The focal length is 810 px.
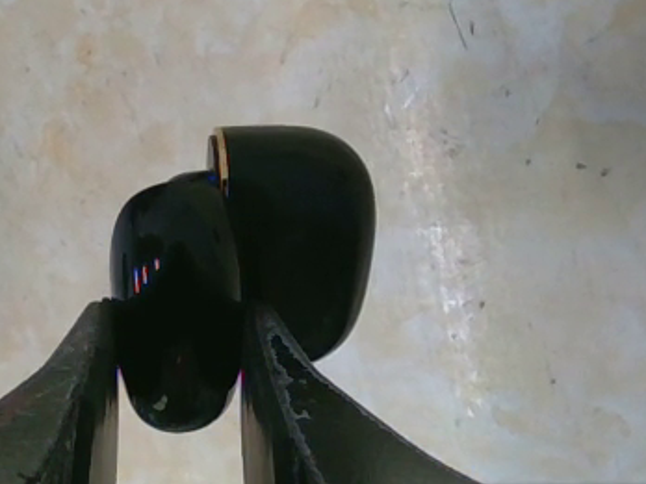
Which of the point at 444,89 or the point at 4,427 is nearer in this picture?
the point at 4,427

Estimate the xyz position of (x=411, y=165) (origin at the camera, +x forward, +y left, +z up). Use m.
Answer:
(0.229, -0.024, 0.021)

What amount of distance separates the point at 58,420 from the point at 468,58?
15.4cm

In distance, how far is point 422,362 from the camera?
0.247 m

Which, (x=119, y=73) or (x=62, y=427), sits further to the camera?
(x=119, y=73)

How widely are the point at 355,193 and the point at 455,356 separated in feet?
0.355

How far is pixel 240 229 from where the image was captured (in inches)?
5.40

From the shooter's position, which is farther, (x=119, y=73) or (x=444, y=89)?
(x=119, y=73)

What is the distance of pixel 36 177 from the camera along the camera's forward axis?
342mm

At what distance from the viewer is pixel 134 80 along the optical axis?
0.938 feet

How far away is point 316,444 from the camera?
0.290ft

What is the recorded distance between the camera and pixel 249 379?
13.1cm

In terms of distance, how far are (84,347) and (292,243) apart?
42 mm

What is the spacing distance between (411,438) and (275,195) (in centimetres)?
14.3

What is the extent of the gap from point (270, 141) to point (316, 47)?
103 mm

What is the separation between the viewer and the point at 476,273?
0.228 metres

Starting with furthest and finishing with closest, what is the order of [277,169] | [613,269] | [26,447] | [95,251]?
1. [95,251]
2. [613,269]
3. [277,169]
4. [26,447]

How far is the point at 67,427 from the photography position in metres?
0.088

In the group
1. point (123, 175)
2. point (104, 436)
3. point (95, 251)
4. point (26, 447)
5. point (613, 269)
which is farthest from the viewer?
point (95, 251)

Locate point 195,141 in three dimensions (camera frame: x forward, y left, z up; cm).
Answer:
(27.7, 4.5, 3.5)

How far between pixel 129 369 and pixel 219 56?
0.152m

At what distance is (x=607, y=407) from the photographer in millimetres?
217

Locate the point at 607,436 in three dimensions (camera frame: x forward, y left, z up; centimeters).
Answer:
(22.0, -7.2, -5.0)
